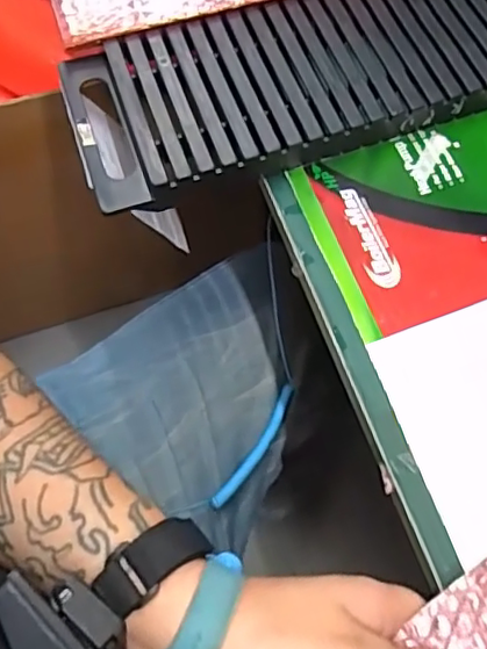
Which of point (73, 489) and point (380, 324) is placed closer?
point (73, 489)

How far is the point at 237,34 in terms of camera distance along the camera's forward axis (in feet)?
1.508

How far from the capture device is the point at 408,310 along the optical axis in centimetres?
41.0

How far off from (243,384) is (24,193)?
1.212 ft

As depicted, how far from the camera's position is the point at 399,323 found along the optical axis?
0.407m

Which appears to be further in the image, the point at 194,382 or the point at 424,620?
the point at 194,382

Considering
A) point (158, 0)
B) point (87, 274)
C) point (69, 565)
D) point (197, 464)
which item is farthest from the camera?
point (87, 274)

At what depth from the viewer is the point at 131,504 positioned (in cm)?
33.8

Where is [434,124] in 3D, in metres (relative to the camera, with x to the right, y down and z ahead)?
(0.142, -0.148, 0.459)

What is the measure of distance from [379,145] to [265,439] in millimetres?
269

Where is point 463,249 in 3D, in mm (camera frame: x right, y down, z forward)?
(148, -51, 425)

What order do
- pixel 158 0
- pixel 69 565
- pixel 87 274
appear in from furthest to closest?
pixel 87 274, pixel 158 0, pixel 69 565

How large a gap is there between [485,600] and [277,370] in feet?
0.952

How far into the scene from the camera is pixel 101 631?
0.302 m

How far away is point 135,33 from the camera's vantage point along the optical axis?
452mm

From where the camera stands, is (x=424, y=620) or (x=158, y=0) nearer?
(x=424, y=620)

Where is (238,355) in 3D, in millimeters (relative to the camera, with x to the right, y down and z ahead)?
(-4, 26, 585)

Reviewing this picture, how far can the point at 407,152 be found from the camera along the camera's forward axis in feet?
1.489

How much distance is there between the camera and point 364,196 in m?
0.442

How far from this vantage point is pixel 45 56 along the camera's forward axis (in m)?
0.991

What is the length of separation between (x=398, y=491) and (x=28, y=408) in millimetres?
208

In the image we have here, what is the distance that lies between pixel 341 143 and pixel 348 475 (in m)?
0.662

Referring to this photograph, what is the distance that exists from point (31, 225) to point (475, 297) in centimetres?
57.3
